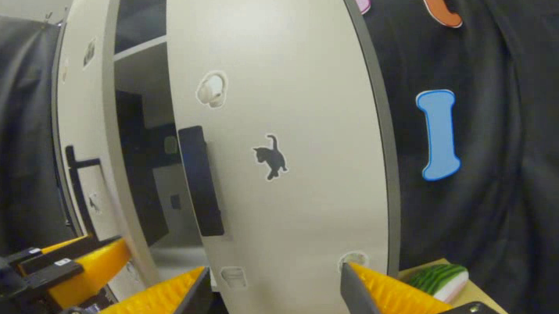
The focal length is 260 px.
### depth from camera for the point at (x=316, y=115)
roughly 28.5 centimeters

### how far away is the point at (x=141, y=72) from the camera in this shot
roughly 44.9 centimeters

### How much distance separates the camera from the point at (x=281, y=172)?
roughly 29.5 centimeters

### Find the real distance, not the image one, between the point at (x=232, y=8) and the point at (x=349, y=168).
roughly 28.5 centimeters

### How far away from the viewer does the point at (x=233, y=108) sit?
roughly 29.3 centimeters

